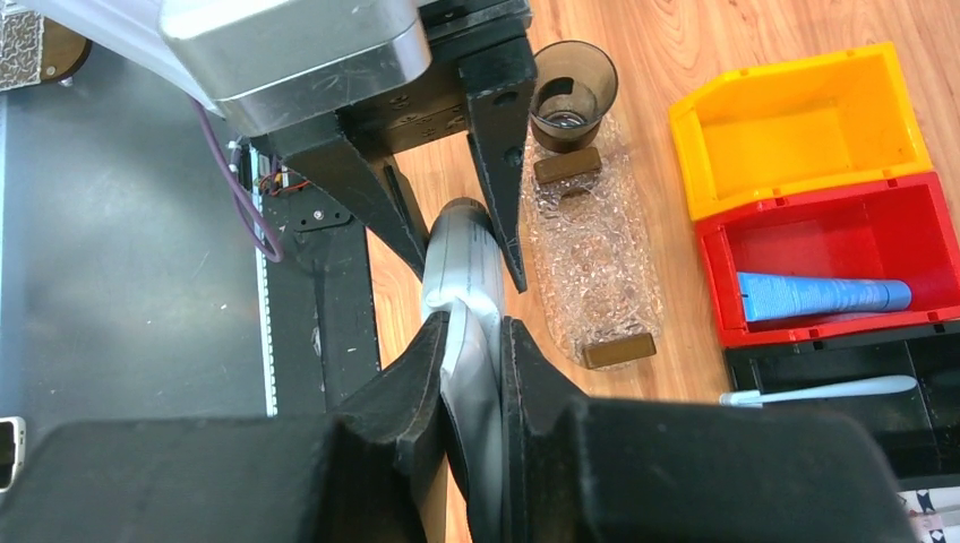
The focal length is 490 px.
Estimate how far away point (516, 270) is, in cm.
21.7
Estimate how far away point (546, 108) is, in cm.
50.1
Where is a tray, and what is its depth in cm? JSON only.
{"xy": [589, 239], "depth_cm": 50.1}
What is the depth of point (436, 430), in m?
0.082
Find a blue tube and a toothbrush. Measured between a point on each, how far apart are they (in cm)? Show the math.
Blue tube: pixel (821, 296), depth ≈ 42.5 cm
Toothbrush: pixel (815, 390), depth ≈ 41.7 cm
Difference across the image ≈ 8.2 cm
Depth difference = 42.5 − 41.7 = 0.8 cm
Straight-line distance = √(difference across the image² + depth difference²) = √(8.2² + 0.8²) = 8.2 cm
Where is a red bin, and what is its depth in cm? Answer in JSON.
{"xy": [860, 243], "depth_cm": 46.6}
